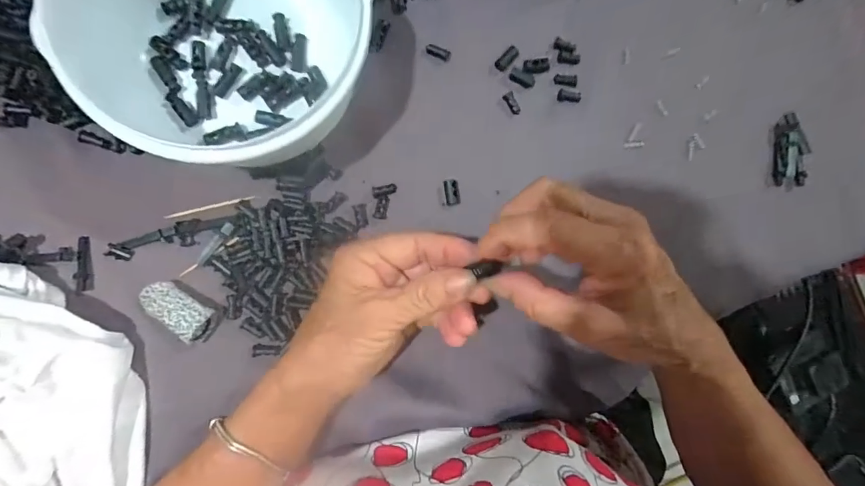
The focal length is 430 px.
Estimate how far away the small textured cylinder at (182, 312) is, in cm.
27.7
